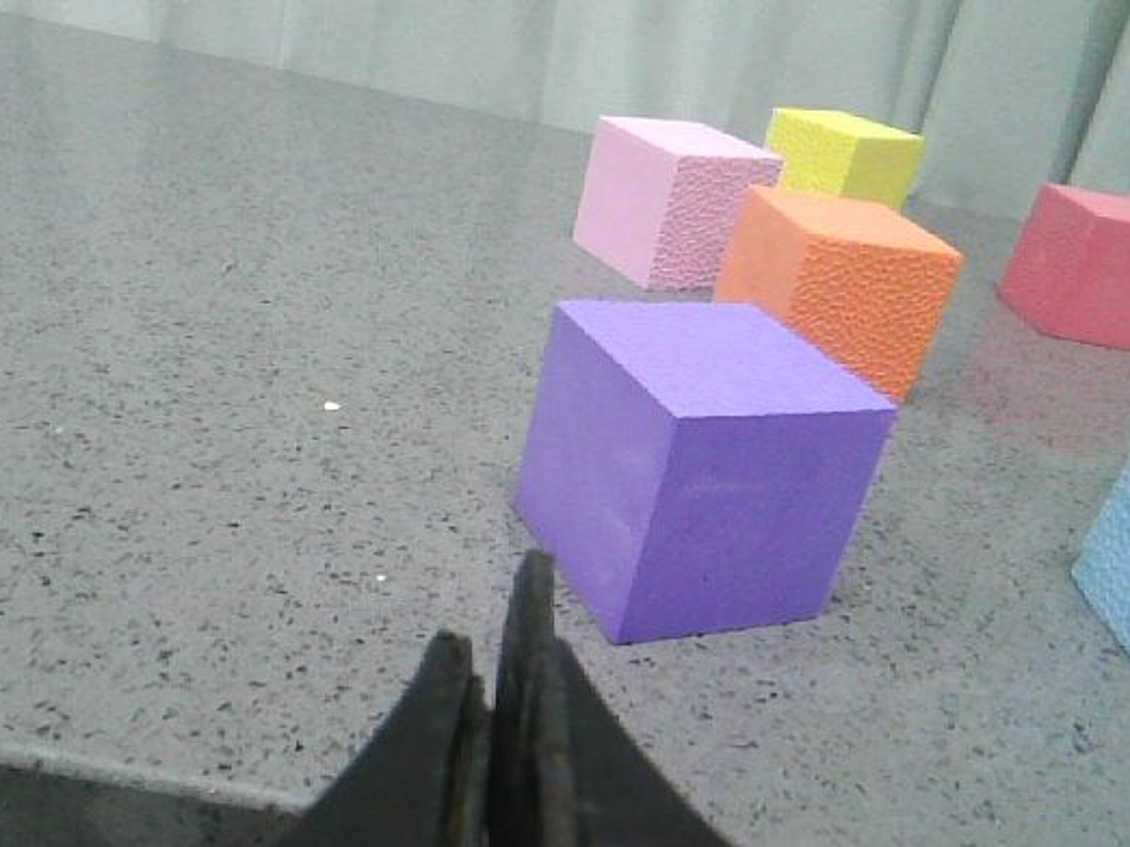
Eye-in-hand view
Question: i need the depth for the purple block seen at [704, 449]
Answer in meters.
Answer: Approx. 0.221 m.

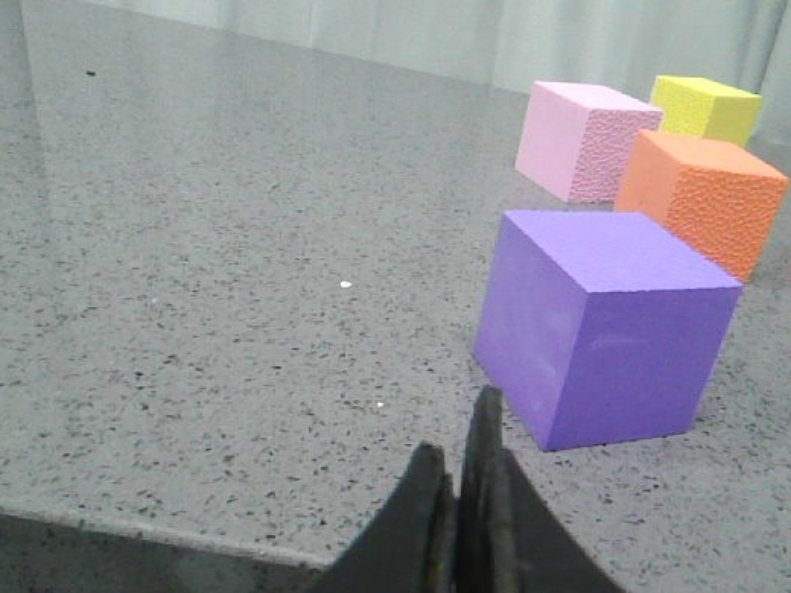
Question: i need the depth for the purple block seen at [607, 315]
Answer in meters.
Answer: Approx. 0.221 m.

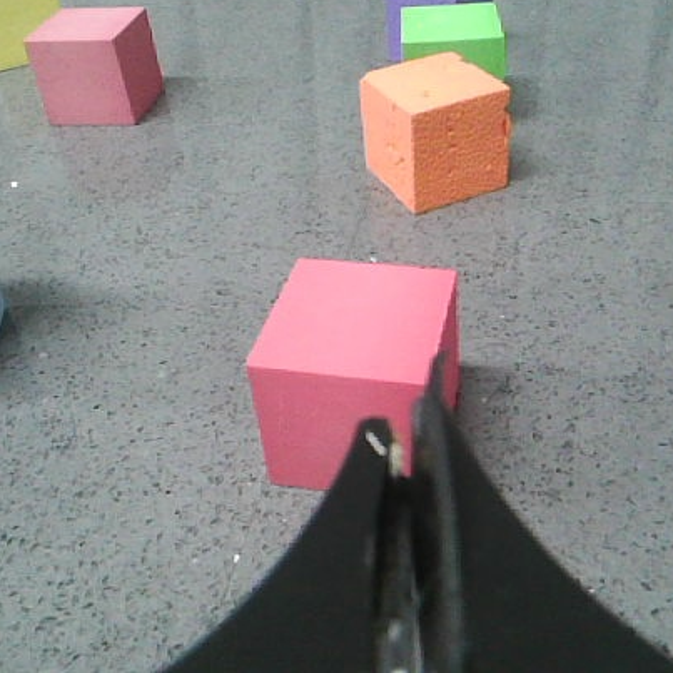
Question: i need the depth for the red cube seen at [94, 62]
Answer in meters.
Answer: Approx. 0.529 m.

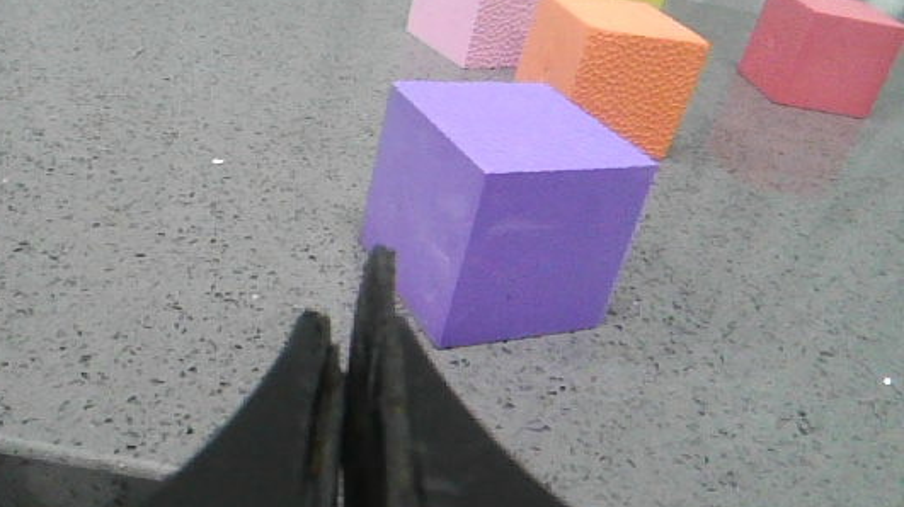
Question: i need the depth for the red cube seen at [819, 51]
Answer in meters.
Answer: Approx. 0.504 m.

